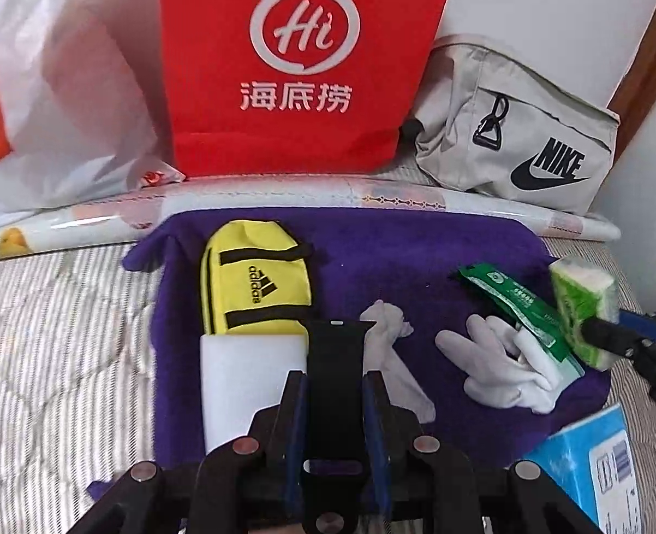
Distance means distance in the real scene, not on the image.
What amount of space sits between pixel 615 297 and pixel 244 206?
276 millimetres

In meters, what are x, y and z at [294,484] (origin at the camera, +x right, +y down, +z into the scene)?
(-0.008, 0.052, 0.068)

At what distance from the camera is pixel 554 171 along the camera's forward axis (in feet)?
1.075

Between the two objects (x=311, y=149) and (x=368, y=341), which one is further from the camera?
(x=311, y=149)

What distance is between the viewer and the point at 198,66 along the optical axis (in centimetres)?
22.4

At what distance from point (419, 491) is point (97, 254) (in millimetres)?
293

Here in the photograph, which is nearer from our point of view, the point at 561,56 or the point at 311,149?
the point at 311,149

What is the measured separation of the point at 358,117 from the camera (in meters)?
0.294

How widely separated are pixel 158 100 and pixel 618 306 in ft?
1.361

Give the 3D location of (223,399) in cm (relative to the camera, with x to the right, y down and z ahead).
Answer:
(-4.9, 6.0, 14.2)

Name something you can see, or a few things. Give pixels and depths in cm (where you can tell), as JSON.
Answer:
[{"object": "red bag", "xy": [301, 42], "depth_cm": 22.4}, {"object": "white plastic bag", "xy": [44, 97]}, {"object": "grey pouch", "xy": [519, 130], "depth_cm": 30.2}]

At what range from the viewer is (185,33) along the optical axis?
0.644 feet

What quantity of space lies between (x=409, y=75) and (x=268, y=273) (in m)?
0.218

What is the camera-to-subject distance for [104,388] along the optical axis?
0.183 m

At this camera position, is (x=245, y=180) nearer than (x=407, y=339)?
No

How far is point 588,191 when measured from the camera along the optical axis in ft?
1.171

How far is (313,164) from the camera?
0.328 metres

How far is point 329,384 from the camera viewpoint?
0.117 metres
